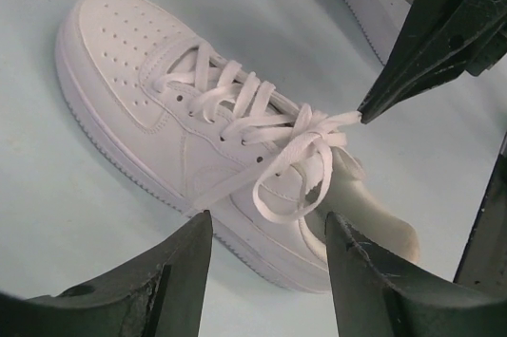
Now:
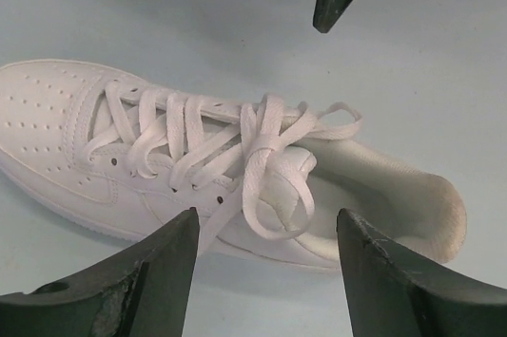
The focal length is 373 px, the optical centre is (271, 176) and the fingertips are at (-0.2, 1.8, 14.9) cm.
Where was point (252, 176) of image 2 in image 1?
[295, 148]
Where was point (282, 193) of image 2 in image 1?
[313, 170]
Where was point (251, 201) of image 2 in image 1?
[290, 165]
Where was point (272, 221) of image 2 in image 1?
[294, 190]
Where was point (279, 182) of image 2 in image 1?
[315, 160]
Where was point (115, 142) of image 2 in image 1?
[189, 84]
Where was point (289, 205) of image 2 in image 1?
[312, 183]
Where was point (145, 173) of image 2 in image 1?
[206, 116]
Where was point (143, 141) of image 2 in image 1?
[216, 93]
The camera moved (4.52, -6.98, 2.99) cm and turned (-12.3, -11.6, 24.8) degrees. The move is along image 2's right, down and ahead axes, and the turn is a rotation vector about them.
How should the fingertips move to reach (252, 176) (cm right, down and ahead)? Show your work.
In image 1: (295, 148)
Lens distortion: small
Corrected for the turn = (295, 148) rotated by (12.3, 11.6, -24.8) degrees = (340, 40)
Disparity in y = 40 - 176 = -136 px
Pixels from centre = 40 - 176 = -136 px
Depth = (focal length × move down - pixels from centre × move ahead) / disparity = (373 × (-6.98) - (-136) × 2.99) / (-136) = (-2603.54 - (-406.64)) / (-136) = -2196.9 / (-136) = 16.2 cm
Right of the camera = (x - centre x) × depth / focal length = (252 - 271) × 16.2 / 373 = -0.8 cm
Down from the camera = (y - centre y) × depth / focal length = (176 - 176) × 16.2 / 373 = 0.0 cm
From the fingertips = (right, down, depth) - fingertips = (-0.8, 0.0, 16.2) - (-0.2, 1.8, 14.9) = (-0.6, -1.8, 1.3) cm
Would closing now pinch that exact spot? no
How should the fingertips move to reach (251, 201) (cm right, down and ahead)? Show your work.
In image 1: (290, 165)
Lens distortion: small
Corrected for the turn = (290, 165) rotated by (12.3, 11.6, -24.8) degrees = (343, 59)
Disparity in y = 59 - 201 = -142 px
Pixels from centre = 59 - 176 = -117 px
Depth = (focal length × move down - pixels from centre × move ahead) / disparity = (373 × (-6.98) - (-117) × 2.99) / (-142) = (-2603.54 - (-349.83)) / (-142) = -2253.71 / (-142) = 15.9 cm
Right of the camera = (x - centre x) × depth / focal length = (251 - 271) × 15.9 / 373 = -0.9 cm
Down from the camera = (y - centre y) × depth / focal length = (201 - 176) × 15.9 / 373 = 1.1 cm
From the fingertips = (right, down, depth) - fingertips = (-0.9, 1.1, 15.9) - (-0.2, 1.8, 14.9) = (-0.7, -0.7, 1.0) cm
Would closing now pinch that exact spot? maybe
